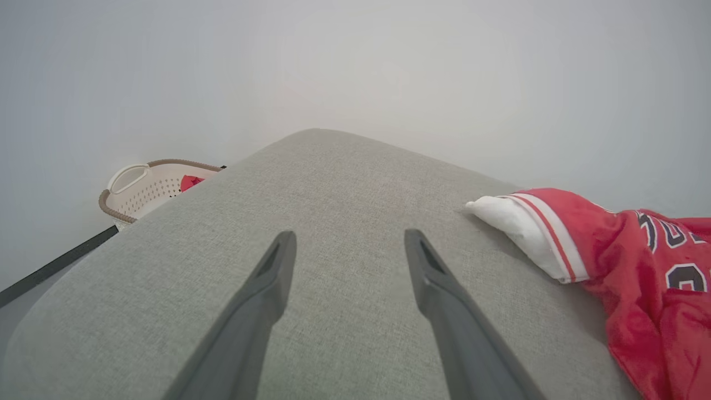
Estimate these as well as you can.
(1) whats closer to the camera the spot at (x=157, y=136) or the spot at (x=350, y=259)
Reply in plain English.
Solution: Closer: the spot at (x=350, y=259)
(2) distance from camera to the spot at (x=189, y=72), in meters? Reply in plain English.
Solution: It's 0.673 m away.
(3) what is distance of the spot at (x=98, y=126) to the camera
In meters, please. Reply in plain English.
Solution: Close to 0.505 m.
